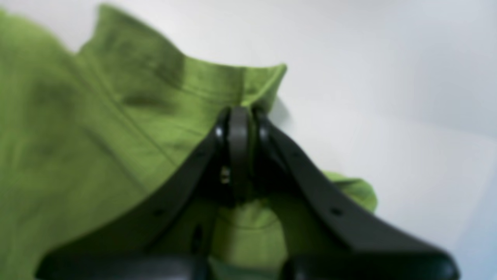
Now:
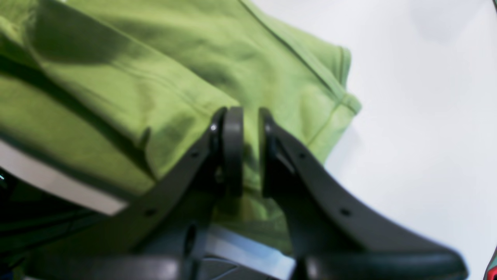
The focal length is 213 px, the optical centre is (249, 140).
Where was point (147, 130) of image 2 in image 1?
moved
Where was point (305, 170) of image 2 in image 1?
on the gripper
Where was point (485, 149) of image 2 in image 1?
out of view
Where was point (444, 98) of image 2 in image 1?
out of view
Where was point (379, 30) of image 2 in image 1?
out of view
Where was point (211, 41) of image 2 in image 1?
out of view
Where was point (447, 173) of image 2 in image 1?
out of view
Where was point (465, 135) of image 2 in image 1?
out of view
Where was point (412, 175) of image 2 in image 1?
out of view
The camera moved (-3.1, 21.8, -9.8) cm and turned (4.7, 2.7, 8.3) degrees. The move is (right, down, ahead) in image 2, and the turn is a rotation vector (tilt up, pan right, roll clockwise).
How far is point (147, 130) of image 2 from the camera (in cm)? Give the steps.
In image 1: it moved, so can't triangulate
Depth by eye ≈ 11.2 cm
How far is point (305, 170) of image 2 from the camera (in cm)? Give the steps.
In image 1: it moves with the camera, so can't triangulate
Depth by eye ≈ 7.6 cm
